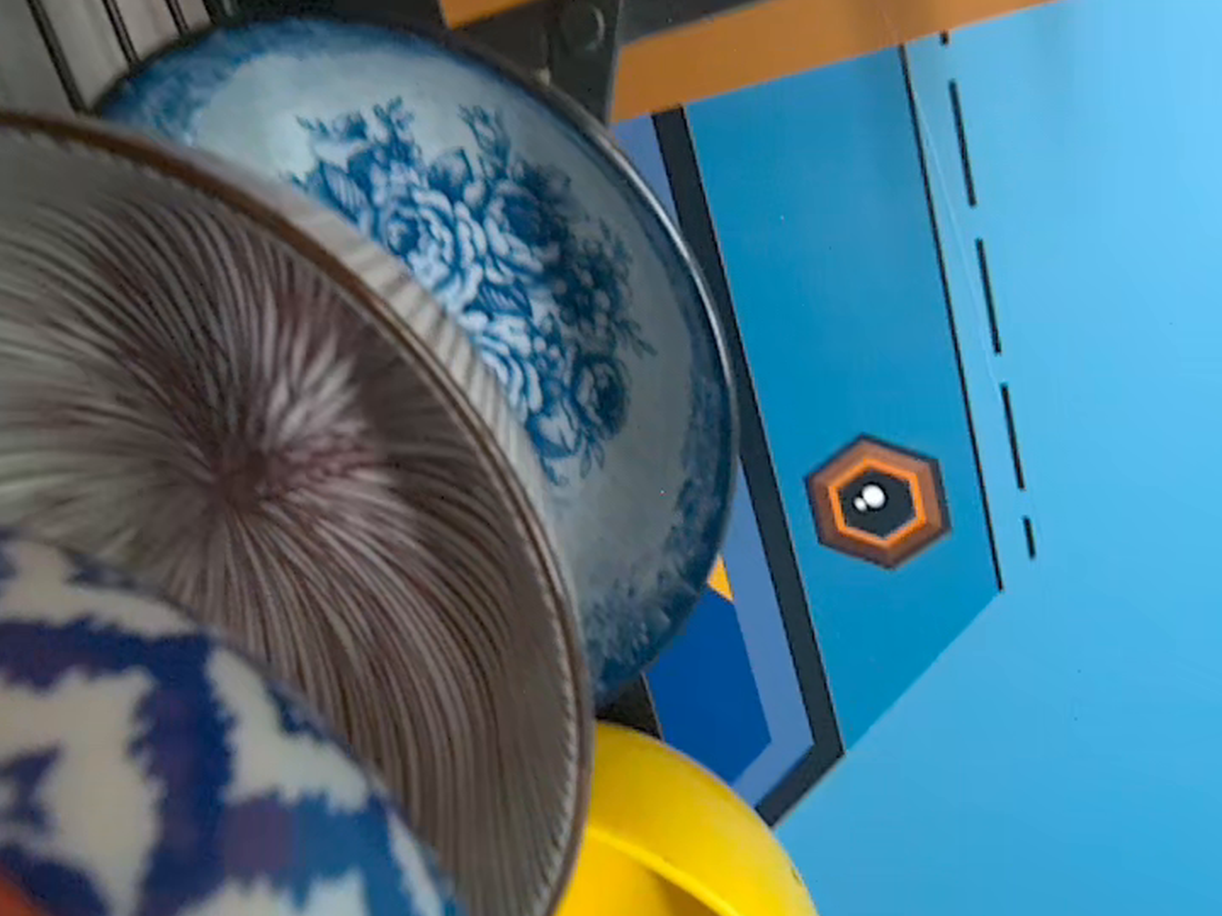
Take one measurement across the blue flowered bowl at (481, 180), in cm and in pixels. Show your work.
Real size: about 9.9 cm
Edge pixels: (265, 21), (720, 546)
Size in pixels = sqrt((720 - 265)^2 + (546 - 21)^2) = 695 px
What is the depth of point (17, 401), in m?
0.156
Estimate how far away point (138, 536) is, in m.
0.169
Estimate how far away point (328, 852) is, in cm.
6.2
